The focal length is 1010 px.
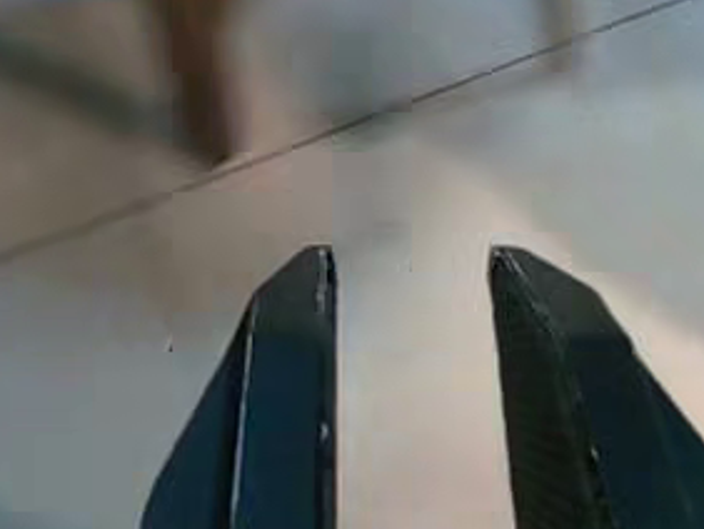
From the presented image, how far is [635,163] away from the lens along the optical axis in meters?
0.931

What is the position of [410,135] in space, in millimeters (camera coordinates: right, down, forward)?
(55, -121, 942)

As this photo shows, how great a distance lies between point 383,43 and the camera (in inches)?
39.00

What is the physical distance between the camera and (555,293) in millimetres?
98

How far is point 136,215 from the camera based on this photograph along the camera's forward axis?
90.8cm

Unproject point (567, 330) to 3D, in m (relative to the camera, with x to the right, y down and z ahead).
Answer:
(0.019, 0.005, 0.090)

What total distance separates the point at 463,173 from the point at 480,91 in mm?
94

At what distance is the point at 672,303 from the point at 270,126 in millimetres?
391

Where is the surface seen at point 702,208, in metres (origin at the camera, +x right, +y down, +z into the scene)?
(0.314, -0.052, 0.914)

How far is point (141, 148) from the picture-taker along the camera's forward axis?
0.939m

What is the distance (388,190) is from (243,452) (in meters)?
0.846

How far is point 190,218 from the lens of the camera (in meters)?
0.906

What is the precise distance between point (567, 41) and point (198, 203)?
0.398 meters

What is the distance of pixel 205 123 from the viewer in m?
0.866

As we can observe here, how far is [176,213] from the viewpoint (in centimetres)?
90.9

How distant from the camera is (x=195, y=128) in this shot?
2.861 ft

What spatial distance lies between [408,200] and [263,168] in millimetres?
136

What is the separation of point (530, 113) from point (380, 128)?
0.469ft
